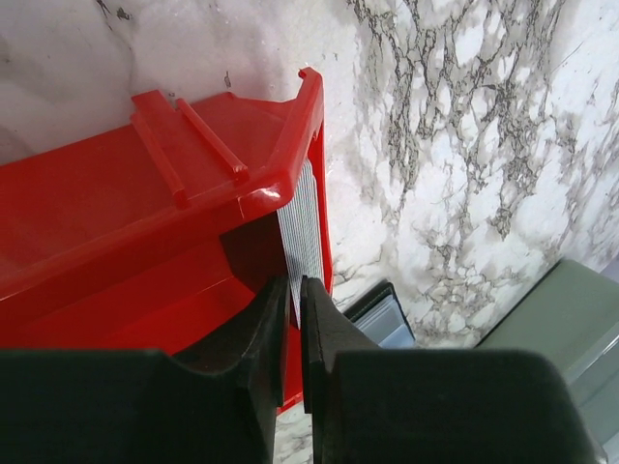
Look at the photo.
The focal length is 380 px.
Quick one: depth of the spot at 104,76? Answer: 126 millimeters
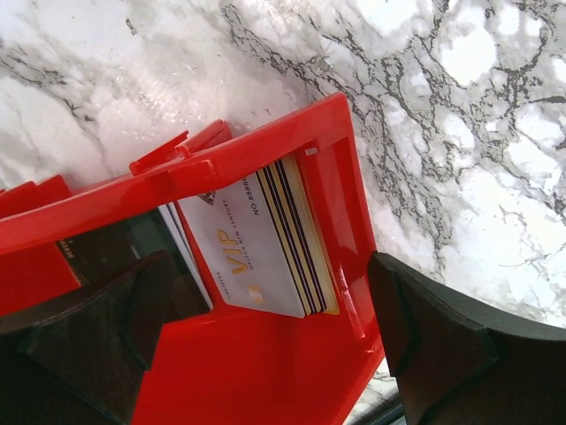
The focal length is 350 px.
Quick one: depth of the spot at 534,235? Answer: 180 millimeters
